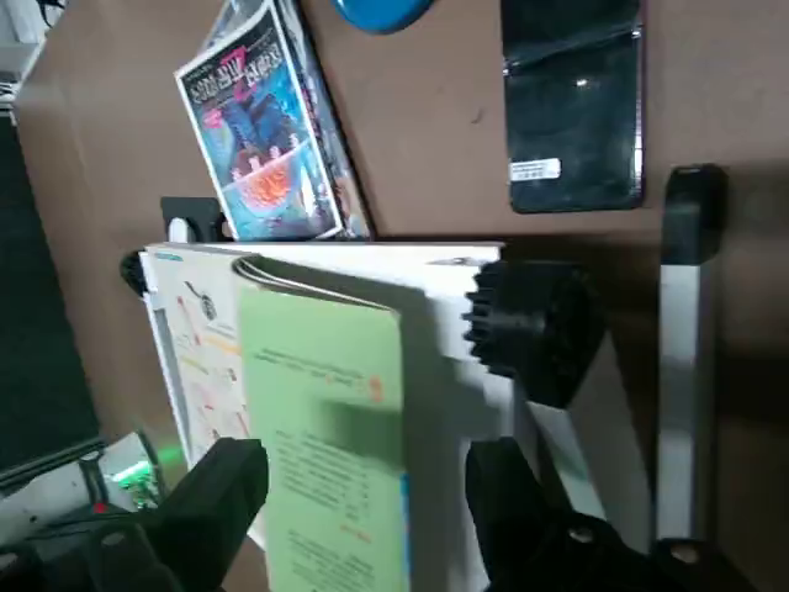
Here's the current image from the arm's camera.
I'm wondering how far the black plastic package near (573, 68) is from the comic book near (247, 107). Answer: Estimated: 0.311 m.
